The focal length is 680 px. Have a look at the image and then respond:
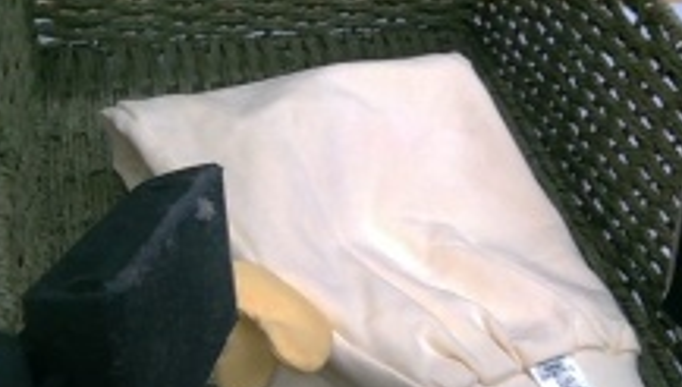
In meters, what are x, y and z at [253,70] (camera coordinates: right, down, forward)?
(-0.047, -0.067, 0.391)

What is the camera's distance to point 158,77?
1.238 feet

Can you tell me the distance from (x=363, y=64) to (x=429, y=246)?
101 mm

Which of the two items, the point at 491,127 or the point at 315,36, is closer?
the point at 491,127

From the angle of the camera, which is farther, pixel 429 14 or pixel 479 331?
pixel 429 14

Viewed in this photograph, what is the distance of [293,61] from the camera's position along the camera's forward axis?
0.400 m

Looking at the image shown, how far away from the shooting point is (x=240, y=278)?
8.61 inches

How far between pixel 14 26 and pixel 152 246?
25.8cm

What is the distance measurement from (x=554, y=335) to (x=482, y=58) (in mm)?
225

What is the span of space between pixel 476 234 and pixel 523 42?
14.4 centimetres

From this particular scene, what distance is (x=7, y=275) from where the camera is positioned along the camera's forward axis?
214mm

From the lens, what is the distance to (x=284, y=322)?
0.209 metres

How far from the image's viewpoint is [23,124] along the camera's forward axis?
0.293 meters

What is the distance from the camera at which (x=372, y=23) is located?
1.367 feet

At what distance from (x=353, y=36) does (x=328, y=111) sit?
13.2 centimetres

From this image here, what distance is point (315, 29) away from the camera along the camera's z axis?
411 millimetres

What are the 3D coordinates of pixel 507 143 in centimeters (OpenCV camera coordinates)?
(7.9, -2.4, 31.8)

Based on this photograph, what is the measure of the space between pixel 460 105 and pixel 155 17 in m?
0.170

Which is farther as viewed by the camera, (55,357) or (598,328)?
(598,328)

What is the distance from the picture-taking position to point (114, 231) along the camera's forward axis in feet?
0.289

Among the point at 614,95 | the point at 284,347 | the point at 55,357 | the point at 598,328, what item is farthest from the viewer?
the point at 614,95

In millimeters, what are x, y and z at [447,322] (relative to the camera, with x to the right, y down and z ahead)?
(38, 45, 235)

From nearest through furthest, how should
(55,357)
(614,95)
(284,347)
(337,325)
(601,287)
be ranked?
1. (55,357)
2. (284,347)
3. (337,325)
4. (601,287)
5. (614,95)
